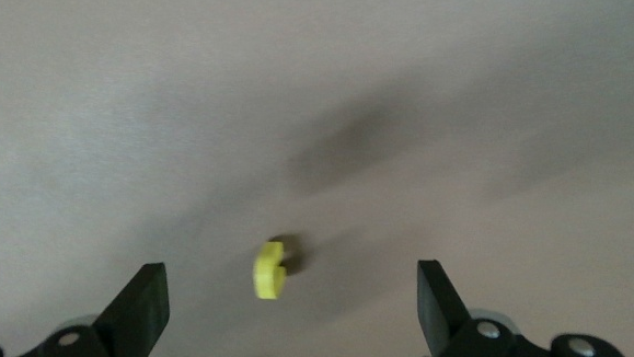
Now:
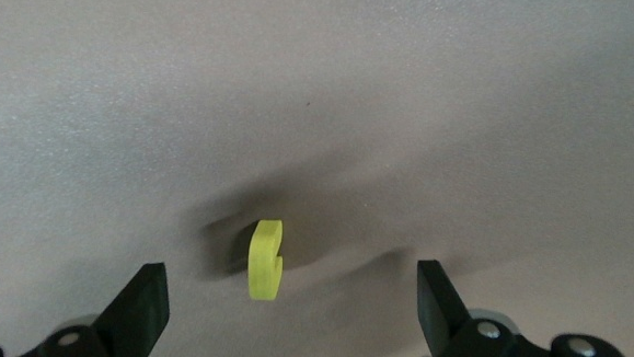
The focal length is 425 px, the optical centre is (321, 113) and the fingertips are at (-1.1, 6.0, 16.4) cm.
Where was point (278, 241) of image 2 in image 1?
[278, 258]
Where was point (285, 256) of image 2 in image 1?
[288, 264]
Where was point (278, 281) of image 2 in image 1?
[281, 285]
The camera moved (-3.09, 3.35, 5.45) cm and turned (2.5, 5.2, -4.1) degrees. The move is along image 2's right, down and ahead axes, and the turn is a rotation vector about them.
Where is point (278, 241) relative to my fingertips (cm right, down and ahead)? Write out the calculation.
In image 1: (278, 258)
Lens distortion: small
Without the rotation = (278, 258) rotated by (-2.5, -5.2, 4.1) degrees = (226, 276)
Shift in x = 226 - 278 = -52 px
Pixels from centre = 226 - 321 = -95 px
Depth = (focal length * move right - pixels from centre * move ahead) / shift = (425 * (-3.09) - (-95) * 5.45) / (-52) = (-1313.25 - (-517.75)) / (-52) = -795.5 / (-52) = 15.3 cm
Right of the camera = (x - centre x) * depth / focal length = (278 - 321) * 15.3 / 425 = -1.5 cm
Down from the camera = (y - centre y) * depth / focal length = (241 - 113) * 15.3 / 425 = 4.6 cm
From the fingertips = (right, down, depth) - fingertips = (-1.5, 4.6, 15.3) - (-1.1, 6.0, 16.4) = (-0.4, -1.4, -1.1) cm
Is that point where the fingertips would close? maybe
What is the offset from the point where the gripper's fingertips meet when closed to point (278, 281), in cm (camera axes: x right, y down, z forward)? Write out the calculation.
In image 1: (281, 285)
Lens distortion: small
Without the rotation = (281, 285) rotated by (-2.5, -5.2, 4.1) degrees = (227, 305)
Shift in x = 227 - 278 = -51 px
Pixels from centre = 227 - 321 = -94 px
Depth = (focal length * move right - pixels from centre * move ahead) / shift = (425 * (-3.09) - (-94) * 5.45) / (-51) = (-1313.25 - (-512.3)) / (-51) = -800.95 / (-51) = 15.7 cm
Right of the camera = (x - centre x) * depth / focal length = (278 - 321) * 15.7 / 425 = -1.6 cm
Down from the camera = (y - centre y) * depth / focal length = (281 - 113) * 15.7 / 425 = 6.2 cm
From the fingertips = (right, down, depth) - fingertips = (-1.6, 6.2, 15.7) - (-1.1, 6.0, 16.4) = (-0.5, 0.2, -0.7) cm
Is that point where the fingertips would close? yes
